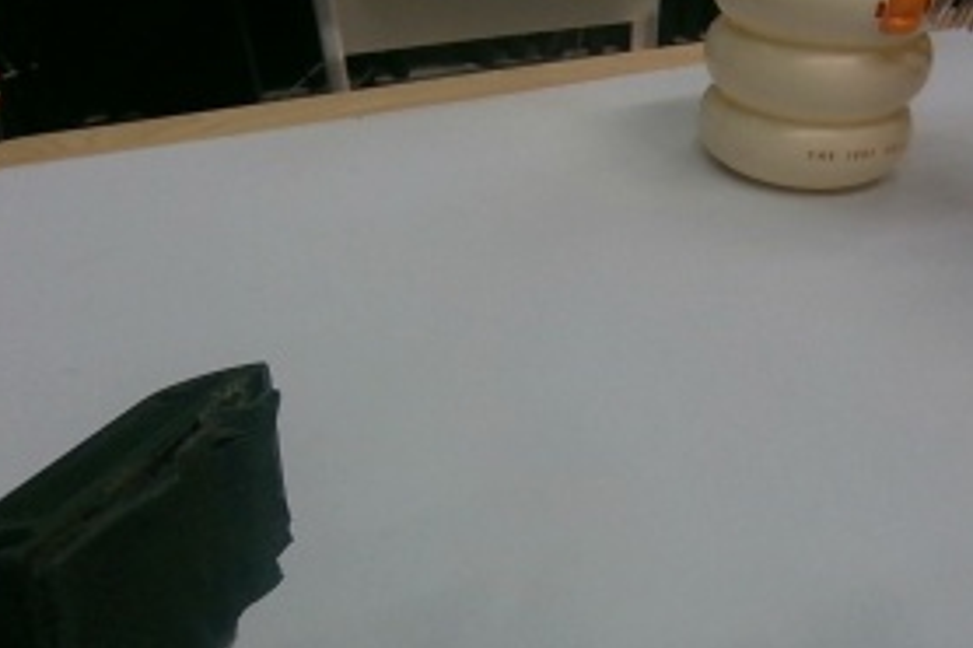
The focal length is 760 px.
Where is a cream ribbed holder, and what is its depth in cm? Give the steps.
Pixel: (817, 57)
Endpoints: (708, 68), (929, 68)
Size in pixels = 929 - 708 = 221 px
Real size ≈ 9.5 cm
Depth = focal length · real size / size in pixels = 760 · 9.5 / 221 = 32.7 cm
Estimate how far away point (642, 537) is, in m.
0.202
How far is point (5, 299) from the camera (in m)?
0.280
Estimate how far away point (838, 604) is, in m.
0.187
